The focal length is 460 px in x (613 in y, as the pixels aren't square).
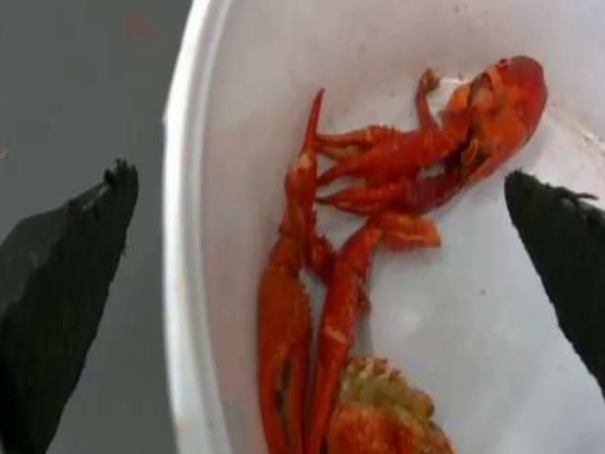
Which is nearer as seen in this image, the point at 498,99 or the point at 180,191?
the point at 180,191

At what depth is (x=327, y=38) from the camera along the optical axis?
166 mm

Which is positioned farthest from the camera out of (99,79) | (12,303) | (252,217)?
(99,79)

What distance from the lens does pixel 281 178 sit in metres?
0.163

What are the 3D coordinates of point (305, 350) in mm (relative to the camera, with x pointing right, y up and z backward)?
(1, -30, -154)

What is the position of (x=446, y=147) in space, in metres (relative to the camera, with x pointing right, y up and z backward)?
(0.058, 0.024, -0.185)

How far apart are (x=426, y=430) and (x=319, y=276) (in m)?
0.052

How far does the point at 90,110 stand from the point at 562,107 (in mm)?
216

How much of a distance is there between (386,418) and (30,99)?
0.584 feet

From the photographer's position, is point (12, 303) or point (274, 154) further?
point (274, 154)

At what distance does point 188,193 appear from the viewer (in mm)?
82

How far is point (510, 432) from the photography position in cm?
17.0

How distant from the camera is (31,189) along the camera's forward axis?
18.2 cm

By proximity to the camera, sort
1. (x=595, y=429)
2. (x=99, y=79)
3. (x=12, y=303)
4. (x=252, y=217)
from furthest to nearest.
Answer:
(x=99, y=79)
(x=595, y=429)
(x=252, y=217)
(x=12, y=303)

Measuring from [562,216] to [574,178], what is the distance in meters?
0.126

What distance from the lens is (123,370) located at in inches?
6.41

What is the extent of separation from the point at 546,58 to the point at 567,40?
0.010 meters

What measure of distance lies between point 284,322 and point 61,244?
0.082 metres

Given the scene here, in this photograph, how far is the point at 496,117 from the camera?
190 millimetres

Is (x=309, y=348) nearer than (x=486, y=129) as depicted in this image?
Yes

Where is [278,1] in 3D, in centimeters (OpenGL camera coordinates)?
(-0.7, 5.0, -13.2)

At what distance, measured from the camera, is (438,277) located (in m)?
0.185

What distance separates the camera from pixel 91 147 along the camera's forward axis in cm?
19.1
